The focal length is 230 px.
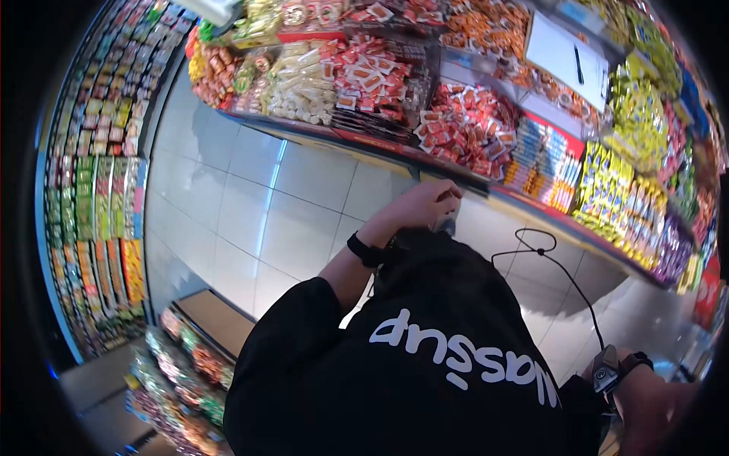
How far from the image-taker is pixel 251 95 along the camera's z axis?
79.3cm

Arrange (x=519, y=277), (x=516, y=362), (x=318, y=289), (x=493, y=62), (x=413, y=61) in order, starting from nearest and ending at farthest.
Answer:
(x=516, y=362) < (x=318, y=289) < (x=493, y=62) < (x=413, y=61) < (x=519, y=277)

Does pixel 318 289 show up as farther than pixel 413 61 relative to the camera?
No

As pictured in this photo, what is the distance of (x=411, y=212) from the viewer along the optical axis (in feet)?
1.185

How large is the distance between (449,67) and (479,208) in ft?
3.111

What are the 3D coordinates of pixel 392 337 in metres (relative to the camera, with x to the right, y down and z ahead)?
(0.014, 0.116, 0.225)

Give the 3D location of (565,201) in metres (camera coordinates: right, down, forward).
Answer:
(0.640, -0.085, 0.615)

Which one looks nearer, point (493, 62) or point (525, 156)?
point (493, 62)

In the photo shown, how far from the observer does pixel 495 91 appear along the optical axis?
0.601 metres

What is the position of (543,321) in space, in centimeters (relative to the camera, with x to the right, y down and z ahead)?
(129.6, 74.9, 140.6)

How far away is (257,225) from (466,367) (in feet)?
6.048

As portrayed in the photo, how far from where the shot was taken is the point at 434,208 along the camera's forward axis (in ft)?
1.198

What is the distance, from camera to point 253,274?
1726mm

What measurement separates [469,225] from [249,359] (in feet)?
4.583

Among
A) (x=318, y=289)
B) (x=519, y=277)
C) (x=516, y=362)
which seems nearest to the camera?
(x=516, y=362)

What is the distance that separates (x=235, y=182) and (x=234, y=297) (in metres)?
1.043

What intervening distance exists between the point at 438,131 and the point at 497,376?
64.2 centimetres

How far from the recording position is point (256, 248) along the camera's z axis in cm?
171.7

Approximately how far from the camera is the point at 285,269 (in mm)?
1706

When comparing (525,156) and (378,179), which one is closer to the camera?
(525,156)

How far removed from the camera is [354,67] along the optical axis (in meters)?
0.559

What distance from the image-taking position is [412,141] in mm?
680

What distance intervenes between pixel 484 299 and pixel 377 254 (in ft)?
0.602
